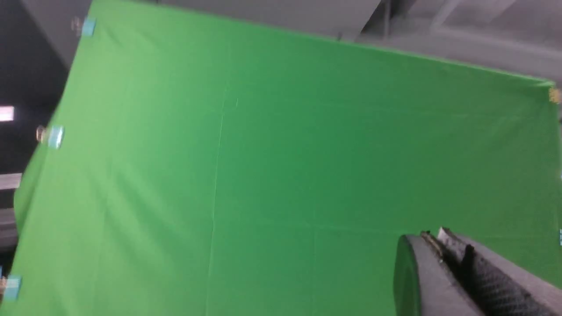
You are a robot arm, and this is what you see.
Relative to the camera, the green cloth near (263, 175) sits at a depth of 77.8 cm.
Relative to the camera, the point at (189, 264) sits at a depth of 70.8 cm.
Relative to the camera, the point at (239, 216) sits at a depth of 74.9 cm.
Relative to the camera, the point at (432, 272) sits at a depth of 9.5 cm.
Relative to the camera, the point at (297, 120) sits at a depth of 82.0 cm.
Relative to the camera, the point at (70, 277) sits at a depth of 66.2 cm.
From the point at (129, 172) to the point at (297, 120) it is 34.2 cm.
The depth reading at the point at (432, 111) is 87.7 cm.
